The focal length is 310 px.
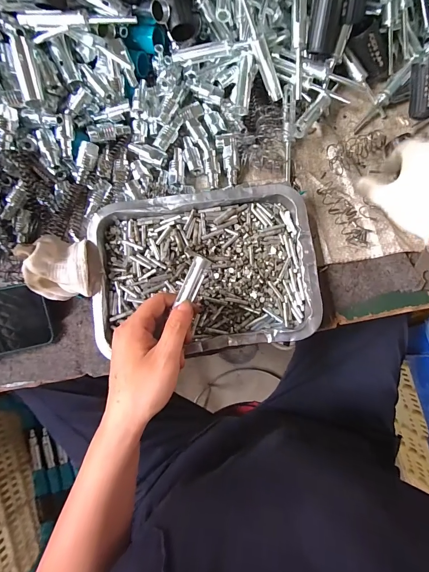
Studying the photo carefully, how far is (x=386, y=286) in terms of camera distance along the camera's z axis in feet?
1.194

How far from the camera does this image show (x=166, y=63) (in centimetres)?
38.7

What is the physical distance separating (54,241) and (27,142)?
0.138 metres

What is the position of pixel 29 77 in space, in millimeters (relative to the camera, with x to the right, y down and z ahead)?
(-209, -238, 341)

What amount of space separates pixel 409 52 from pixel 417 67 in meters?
0.060

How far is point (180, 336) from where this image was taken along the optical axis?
0.942 feet

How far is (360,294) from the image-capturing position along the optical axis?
1.204 feet

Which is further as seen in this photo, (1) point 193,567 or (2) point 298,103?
(2) point 298,103

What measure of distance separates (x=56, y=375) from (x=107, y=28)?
0.429 metres

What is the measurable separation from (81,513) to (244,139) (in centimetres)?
42.6

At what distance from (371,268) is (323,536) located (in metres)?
0.269

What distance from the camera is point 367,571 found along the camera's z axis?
204mm

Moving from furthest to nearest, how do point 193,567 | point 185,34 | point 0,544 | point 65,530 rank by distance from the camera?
point 0,544, point 185,34, point 65,530, point 193,567

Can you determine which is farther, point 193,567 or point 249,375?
point 249,375

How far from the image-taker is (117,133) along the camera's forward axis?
387 mm

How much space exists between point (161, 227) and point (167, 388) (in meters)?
0.187

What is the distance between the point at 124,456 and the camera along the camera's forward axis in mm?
283

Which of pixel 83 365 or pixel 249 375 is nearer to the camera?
pixel 83 365

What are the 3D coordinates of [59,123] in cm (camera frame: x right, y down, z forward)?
(-18.5, -19.8, 36.6)

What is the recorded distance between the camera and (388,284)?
1.193ft

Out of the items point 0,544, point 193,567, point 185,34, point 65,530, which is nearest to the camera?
point 193,567

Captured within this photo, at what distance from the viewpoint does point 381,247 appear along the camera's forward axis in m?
0.363

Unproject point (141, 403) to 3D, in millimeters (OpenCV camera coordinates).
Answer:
(-62, 99, 276)
